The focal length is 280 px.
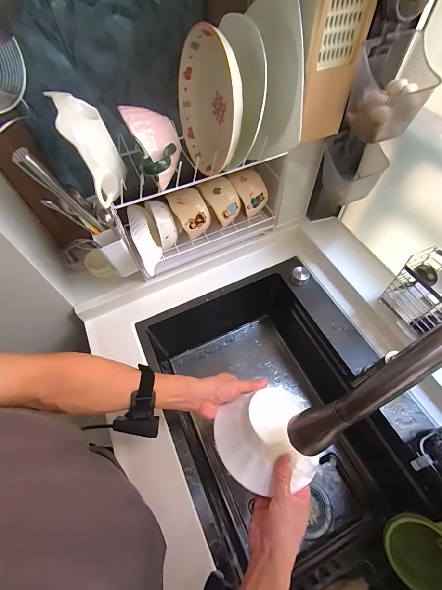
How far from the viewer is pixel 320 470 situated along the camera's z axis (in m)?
0.68

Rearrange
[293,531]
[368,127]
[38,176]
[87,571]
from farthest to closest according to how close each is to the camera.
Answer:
1. [368,127]
2. [38,176]
3. [293,531]
4. [87,571]

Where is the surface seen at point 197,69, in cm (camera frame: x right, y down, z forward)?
(-4.1, -38.6, 47.9)

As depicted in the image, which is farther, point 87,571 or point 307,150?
point 307,150

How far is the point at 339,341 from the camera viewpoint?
1.979ft

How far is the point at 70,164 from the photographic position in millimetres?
584

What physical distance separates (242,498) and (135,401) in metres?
0.43

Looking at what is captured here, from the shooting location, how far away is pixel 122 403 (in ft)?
1.36

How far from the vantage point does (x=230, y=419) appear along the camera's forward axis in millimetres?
465

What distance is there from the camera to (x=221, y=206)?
0.61 metres

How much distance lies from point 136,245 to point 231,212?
0.22 m

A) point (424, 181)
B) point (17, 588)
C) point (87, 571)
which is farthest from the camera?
point (424, 181)

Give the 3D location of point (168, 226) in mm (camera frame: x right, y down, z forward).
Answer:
(-110, -144, 590)

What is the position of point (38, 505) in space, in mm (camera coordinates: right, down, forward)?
(-149, 172, 228)

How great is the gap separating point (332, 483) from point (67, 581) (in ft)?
2.06

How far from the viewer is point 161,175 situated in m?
0.43

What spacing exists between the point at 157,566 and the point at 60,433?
0.670 ft

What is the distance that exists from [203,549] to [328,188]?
711mm

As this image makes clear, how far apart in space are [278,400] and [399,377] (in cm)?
24.2

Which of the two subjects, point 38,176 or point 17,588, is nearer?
point 17,588

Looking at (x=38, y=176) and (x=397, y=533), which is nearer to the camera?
(x=38, y=176)

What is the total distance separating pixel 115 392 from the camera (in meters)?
0.41

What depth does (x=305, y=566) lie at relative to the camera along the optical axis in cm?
57.8
